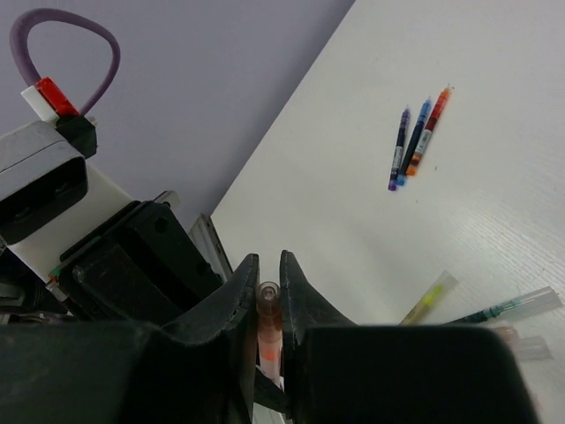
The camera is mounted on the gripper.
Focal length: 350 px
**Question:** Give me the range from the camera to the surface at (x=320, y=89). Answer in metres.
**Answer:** It's 0.620 metres away.

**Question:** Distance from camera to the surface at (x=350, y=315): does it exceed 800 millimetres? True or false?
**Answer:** False.

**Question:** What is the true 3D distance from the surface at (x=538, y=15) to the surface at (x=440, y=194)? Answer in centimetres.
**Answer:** Best guess: 21.3 centimetres.

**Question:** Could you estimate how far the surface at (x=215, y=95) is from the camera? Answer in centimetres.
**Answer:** The depth is 68.3 centimetres.

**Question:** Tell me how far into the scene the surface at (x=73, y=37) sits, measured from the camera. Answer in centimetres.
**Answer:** Roughly 54.8 centimetres from the viewpoint.

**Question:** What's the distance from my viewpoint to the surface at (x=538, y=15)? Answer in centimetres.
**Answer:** I'd estimate 36.5 centimetres.

